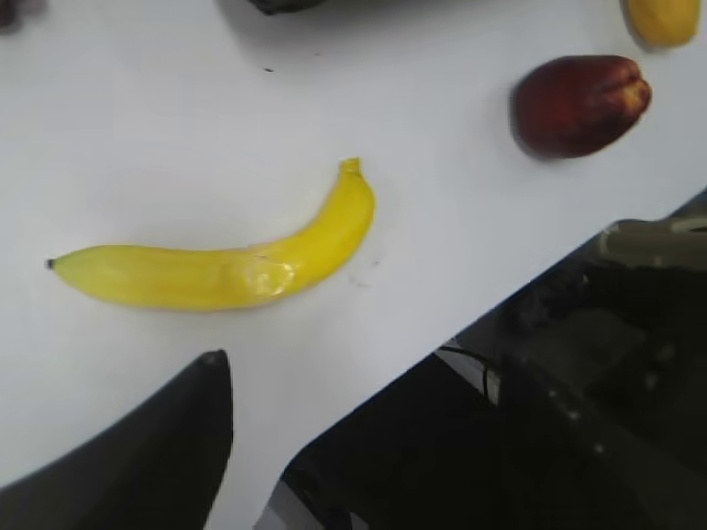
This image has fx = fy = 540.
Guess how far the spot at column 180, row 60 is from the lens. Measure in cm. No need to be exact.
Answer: 33 cm
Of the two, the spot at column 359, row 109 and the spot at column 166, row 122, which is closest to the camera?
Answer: the spot at column 166, row 122
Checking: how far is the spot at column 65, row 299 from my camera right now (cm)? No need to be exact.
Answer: 29 cm
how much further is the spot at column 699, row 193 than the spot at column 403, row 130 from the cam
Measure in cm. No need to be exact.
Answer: 13 cm
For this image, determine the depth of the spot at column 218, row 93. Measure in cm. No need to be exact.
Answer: 33 cm
